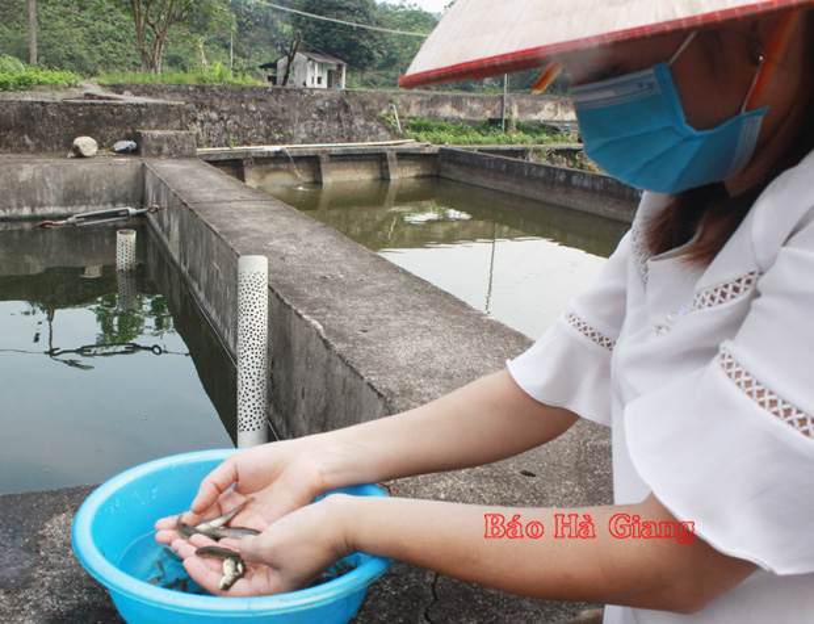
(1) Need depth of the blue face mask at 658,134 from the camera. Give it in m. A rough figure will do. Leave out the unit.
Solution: 0.79
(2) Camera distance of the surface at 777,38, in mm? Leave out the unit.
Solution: 772
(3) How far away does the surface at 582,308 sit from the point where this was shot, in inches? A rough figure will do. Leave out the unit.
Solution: 33
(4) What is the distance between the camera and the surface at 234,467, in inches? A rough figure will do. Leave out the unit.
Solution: 35
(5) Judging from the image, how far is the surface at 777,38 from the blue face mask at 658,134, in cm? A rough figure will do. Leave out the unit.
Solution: 11
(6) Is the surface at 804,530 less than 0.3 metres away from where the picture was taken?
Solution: No.
